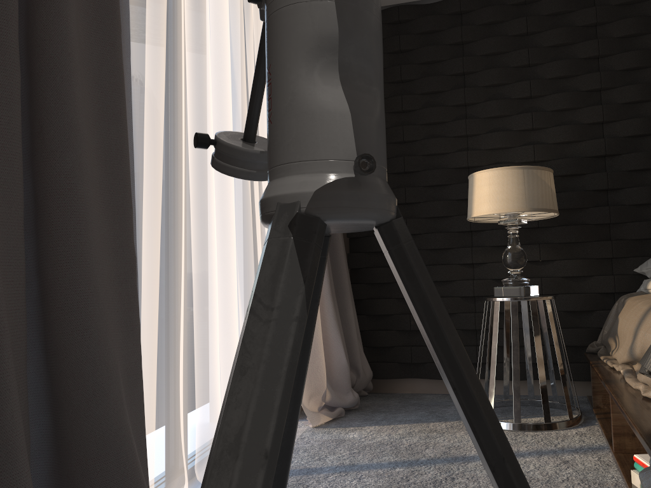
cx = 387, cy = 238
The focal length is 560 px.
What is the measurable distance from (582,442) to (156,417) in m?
1.71

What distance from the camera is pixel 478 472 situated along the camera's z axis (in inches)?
79.6

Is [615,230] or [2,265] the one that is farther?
[615,230]

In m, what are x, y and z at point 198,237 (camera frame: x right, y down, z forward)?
(-0.57, 0.00, 1.68)

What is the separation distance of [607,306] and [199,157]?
8.10ft

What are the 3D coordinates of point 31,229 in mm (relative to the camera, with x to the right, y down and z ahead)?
(-578, -15, 910)

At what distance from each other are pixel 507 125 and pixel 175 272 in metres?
2.43

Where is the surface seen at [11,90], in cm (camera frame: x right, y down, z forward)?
(-55, -22, 82)

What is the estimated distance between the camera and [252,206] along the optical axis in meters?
2.23

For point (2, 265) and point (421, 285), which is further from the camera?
point (2, 265)

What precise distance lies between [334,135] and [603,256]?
3113 millimetres

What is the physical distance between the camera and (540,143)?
3382 millimetres

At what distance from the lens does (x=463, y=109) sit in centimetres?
352

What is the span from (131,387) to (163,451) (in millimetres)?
639

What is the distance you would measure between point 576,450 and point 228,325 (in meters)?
1.46

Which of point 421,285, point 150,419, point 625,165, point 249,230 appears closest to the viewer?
point 421,285

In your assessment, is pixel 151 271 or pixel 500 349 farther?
pixel 500 349

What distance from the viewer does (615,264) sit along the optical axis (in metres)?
3.23

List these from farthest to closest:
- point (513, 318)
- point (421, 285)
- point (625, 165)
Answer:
1. point (625, 165)
2. point (513, 318)
3. point (421, 285)

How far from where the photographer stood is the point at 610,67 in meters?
3.30

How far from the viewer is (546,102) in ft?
11.1

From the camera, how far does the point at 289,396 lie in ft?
1.08

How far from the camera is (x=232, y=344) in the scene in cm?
186
